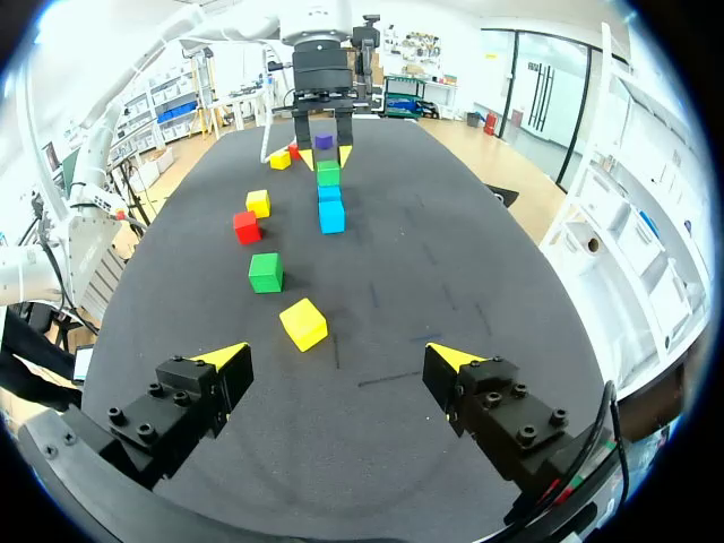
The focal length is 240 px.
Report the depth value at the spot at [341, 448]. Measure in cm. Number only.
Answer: 14.8
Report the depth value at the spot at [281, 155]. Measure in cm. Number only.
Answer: 42.9
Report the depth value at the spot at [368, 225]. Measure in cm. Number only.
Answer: 32.3
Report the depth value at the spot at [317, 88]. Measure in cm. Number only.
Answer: 22.2
